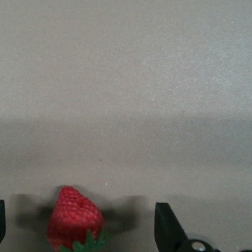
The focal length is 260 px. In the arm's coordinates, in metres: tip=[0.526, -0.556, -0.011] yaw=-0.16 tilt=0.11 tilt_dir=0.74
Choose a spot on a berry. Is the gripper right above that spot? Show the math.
Berry: at (75, 221)
Where the gripper would land: (80, 217)
Offset right in the picture ≈ -0.002 m
Offset up in the picture ≈ 0.009 m
Picture right, in the arm's axes = (cos(yaw), sin(yaw)) = (cos(-0.16), sin(-0.16)) = (0.987, -0.159)
Picture up, in the arm's axes = (-sin(yaw), cos(yaw)) = (0.159, 0.987)
Move = offset right × picture right + offset up × picture up = -0.002 × (0.987, -0.159) + 0.009 × (0.159, 0.987) = (-0.001, 0.009) m
New position = tip + move = (0.526, -0.556) + (-0.001, 0.009) = (0.525, -0.547) m
Length of the move = √((-0.001)² + 0.009²) = 0.009 m
Lined up (within 0.02 m)? 0.009 < 0.02, so yes
